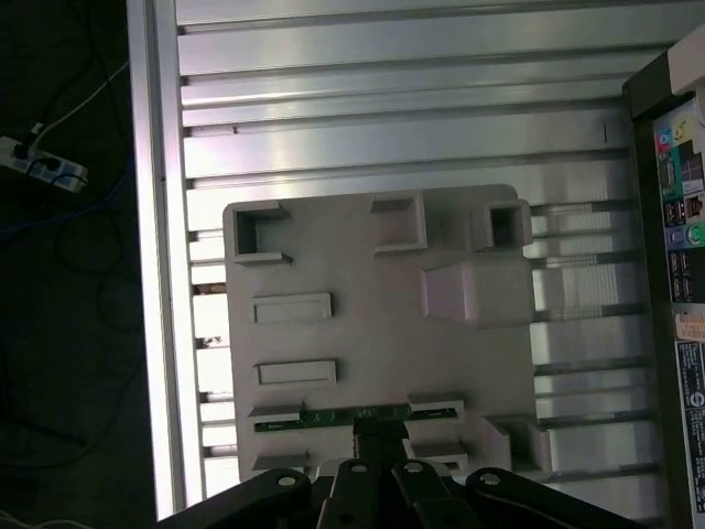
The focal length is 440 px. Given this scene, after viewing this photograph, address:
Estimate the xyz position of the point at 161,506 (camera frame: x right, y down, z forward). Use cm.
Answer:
(-13.9, 17.3, 31.7)

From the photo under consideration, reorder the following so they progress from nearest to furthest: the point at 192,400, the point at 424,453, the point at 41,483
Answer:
the point at 424,453 → the point at 192,400 → the point at 41,483

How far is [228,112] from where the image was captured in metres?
0.330

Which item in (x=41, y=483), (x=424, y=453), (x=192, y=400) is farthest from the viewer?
(x=41, y=483)

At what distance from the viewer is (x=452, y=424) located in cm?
31.4

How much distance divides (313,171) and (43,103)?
121.9cm

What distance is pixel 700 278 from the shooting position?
0.282 m

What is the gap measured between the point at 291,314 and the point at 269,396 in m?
0.061

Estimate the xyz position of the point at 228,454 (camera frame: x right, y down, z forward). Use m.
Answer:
(-0.090, 0.136, 0.322)

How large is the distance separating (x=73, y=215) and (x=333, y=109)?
1.089 meters

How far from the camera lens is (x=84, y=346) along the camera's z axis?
1133 millimetres

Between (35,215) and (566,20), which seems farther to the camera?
(35,215)

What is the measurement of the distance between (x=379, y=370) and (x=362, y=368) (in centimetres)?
1.2

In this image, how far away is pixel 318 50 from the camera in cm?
33.2

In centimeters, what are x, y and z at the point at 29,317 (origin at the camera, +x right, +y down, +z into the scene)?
(-84.3, 12.3, 113.2)

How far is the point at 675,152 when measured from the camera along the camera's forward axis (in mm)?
293

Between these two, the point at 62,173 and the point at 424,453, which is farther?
the point at 62,173

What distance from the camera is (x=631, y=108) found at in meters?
0.311

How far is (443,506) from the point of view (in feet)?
0.312

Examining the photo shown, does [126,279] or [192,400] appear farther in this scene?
[126,279]

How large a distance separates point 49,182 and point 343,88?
1.121 metres

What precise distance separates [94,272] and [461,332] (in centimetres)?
111.8

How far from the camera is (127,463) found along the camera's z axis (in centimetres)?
112.5
